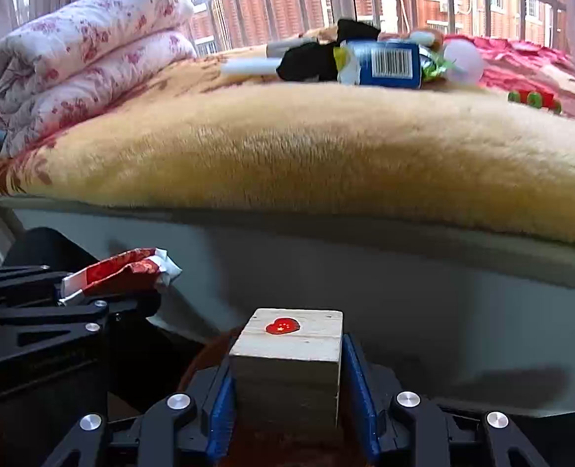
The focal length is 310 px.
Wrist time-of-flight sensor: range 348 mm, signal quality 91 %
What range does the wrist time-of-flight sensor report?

It reports 348 mm.

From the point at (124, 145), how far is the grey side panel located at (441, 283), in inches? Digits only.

11.9

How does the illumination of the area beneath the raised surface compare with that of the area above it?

The area beneath the raised surface is noticeably darker than the brightly lit area above it.

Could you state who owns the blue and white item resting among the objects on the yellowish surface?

The photograph does not show who owns that item, so its owner cannot be determined.

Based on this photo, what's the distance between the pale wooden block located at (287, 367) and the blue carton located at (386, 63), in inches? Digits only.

10.9

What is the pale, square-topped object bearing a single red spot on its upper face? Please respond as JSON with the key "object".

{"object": "wooden block"}

